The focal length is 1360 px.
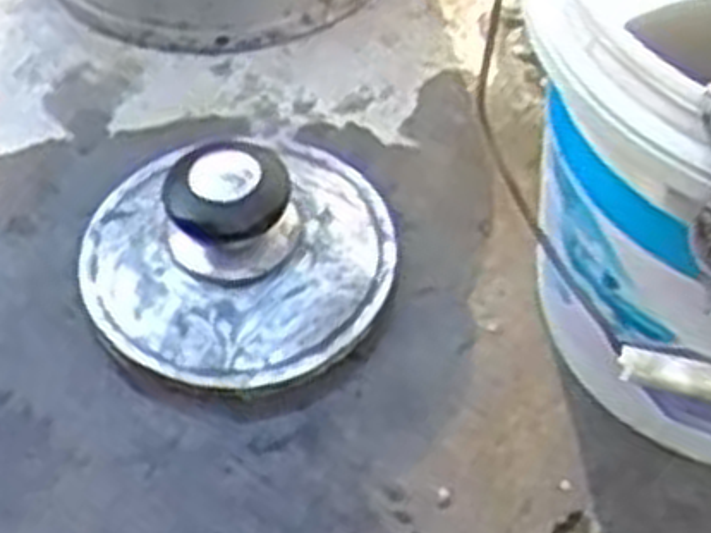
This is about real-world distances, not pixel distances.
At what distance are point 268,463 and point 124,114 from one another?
0.205 metres

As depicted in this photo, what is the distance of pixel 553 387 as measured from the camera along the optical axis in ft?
1.870

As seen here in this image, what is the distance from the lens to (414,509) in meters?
0.537

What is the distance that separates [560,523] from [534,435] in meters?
0.041

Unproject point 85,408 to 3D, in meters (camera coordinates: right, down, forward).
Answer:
(-0.111, 0.058, 0.567)

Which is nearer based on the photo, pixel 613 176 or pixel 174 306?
pixel 613 176

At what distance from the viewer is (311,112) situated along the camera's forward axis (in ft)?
2.194

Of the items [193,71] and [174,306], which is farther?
[193,71]

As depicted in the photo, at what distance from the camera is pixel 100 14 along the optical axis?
0.692 meters

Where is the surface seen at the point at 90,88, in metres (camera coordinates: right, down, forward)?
(-0.132, -0.088, 0.677)

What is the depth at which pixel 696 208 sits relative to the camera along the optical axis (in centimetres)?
41.4

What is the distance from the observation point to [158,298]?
0.574 metres

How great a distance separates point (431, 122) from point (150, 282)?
16.9 centimetres

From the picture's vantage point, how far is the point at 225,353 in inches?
22.11

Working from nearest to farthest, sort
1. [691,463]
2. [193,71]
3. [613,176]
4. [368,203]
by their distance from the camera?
[613,176], [691,463], [368,203], [193,71]

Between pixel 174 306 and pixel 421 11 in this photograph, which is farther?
pixel 421 11

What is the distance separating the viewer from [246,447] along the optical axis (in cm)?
56.0

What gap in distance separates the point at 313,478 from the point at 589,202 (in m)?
0.162

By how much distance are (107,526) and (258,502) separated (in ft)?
0.193

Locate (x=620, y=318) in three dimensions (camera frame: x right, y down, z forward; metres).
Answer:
(0.098, 0.019, 0.503)

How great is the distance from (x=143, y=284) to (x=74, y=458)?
0.077m

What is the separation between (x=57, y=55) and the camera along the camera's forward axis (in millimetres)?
691

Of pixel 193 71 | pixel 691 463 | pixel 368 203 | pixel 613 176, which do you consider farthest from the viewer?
pixel 193 71
